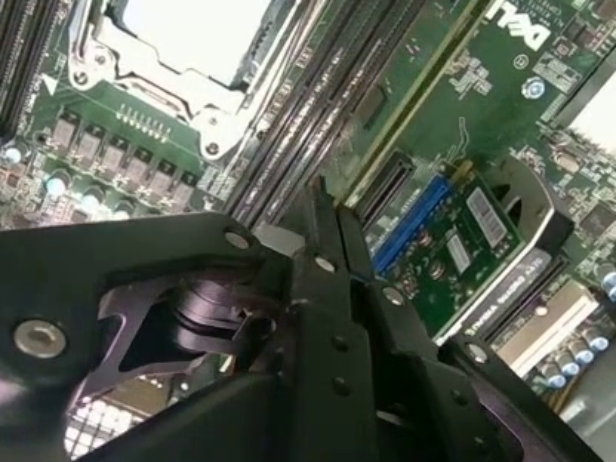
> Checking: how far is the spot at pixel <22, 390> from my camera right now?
0.064 metres.
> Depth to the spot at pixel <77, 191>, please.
0.245 metres.
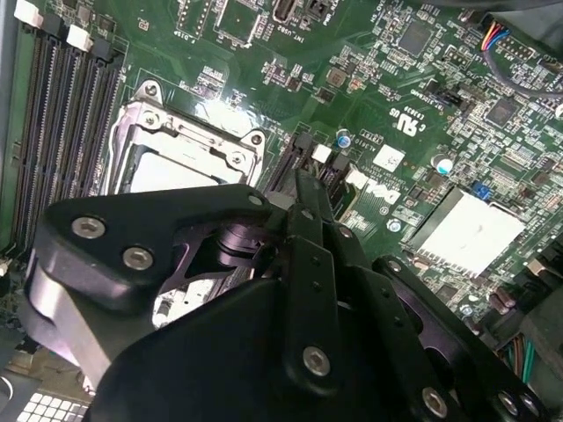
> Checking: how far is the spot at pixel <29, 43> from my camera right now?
0.156 metres.
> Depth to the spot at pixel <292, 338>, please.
0.067 metres.
